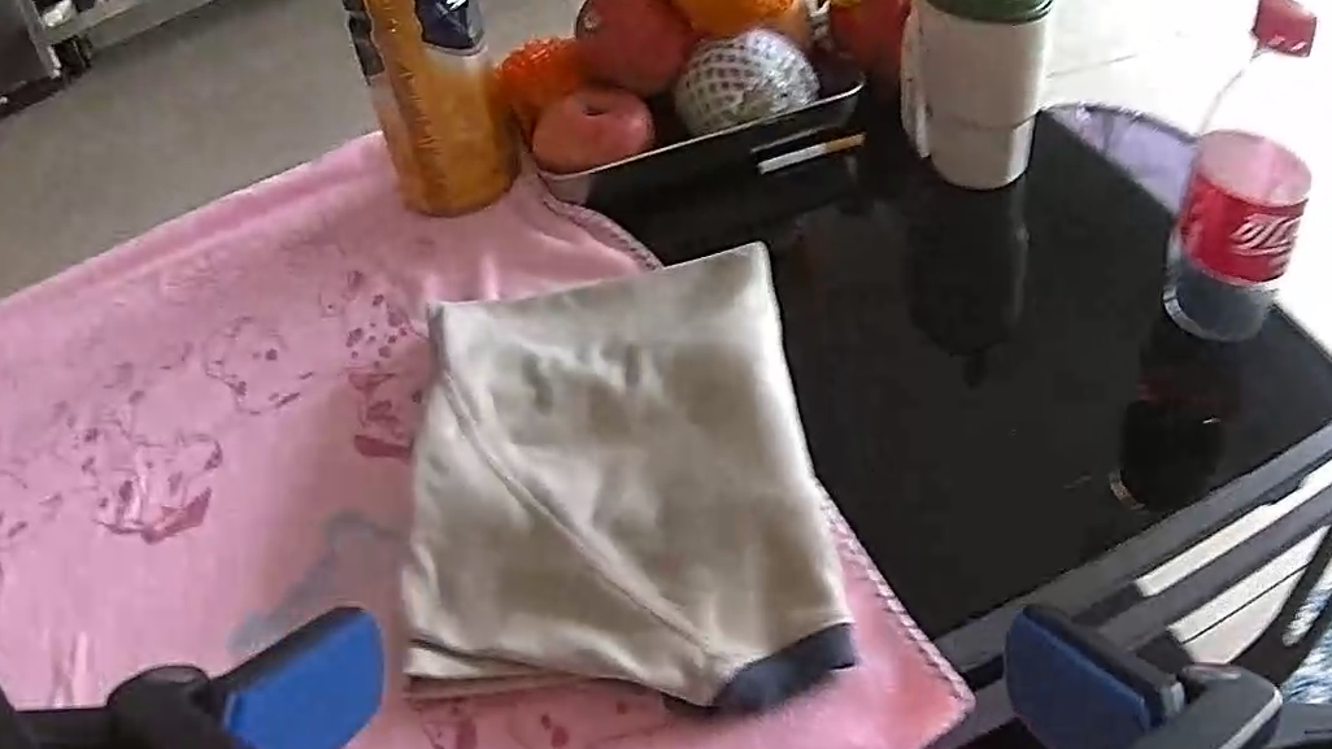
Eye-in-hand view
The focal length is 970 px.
- If the image were mistakenly rotated 180 degrees, which side of centre would the orange bottle at pixel column 417, row 25 land on, left or right?
A. left
B. right
- B.
- From the middle of the image, which direction, left or right, should a sideways sweep go so that it meets the orange bottle at pixel column 417, row 25 on its way to the border?
A. right
B. left
- B.
